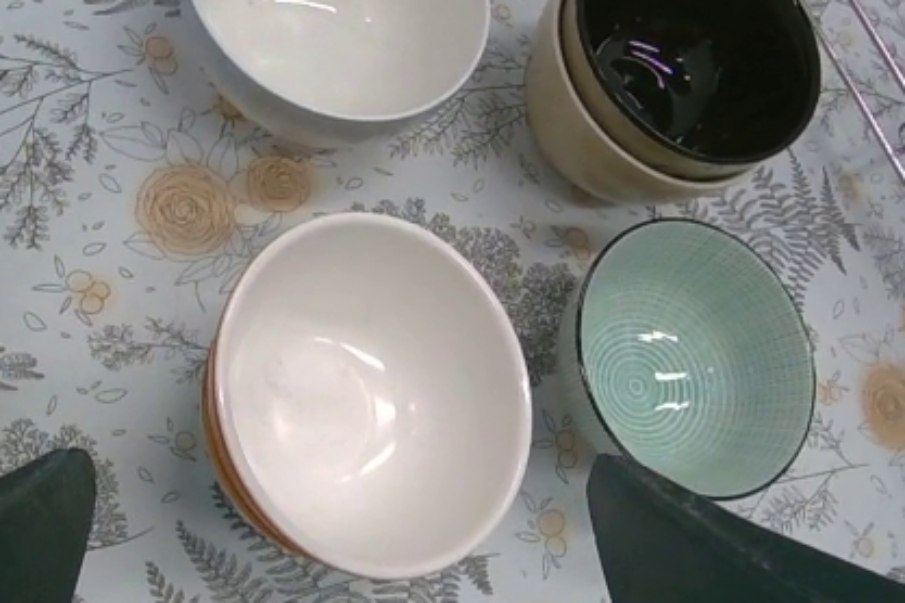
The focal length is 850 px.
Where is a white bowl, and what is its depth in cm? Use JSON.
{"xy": [372, 378], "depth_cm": 31.9}
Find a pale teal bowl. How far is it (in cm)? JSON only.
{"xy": [691, 352], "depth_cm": 37.0}
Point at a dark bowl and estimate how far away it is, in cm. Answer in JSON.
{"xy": [699, 42], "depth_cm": 37.3}
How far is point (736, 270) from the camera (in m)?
0.35
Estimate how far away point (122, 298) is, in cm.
32.2
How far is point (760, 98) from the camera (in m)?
0.36
